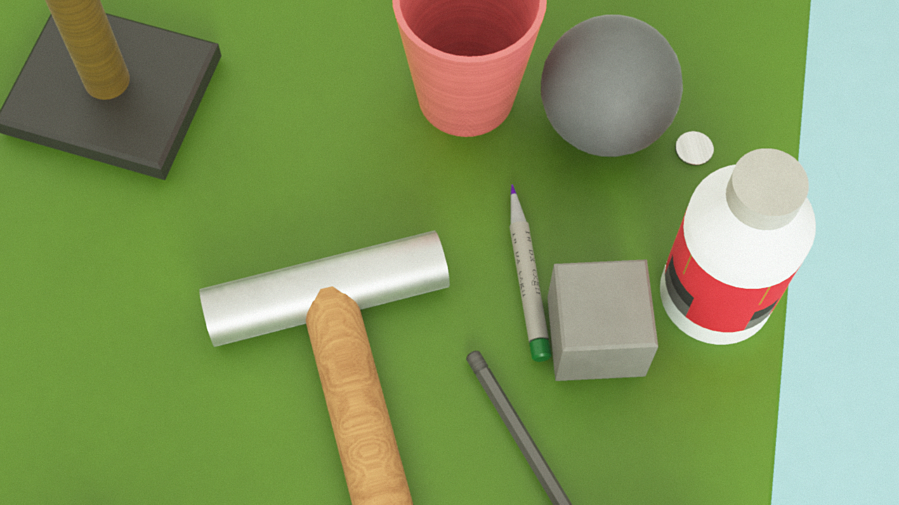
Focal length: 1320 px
The distance between the lens and the cube at x=601, y=320 is 57 centimeters.
Pixel x=678, y=146 and the ball at x=611, y=85 sit about 7 centimeters from each other.
The ball at x=611, y=85 has a depth from the camera of 59 centimeters.
The scene depth at pixel x=156, y=45 is 66 centimeters.
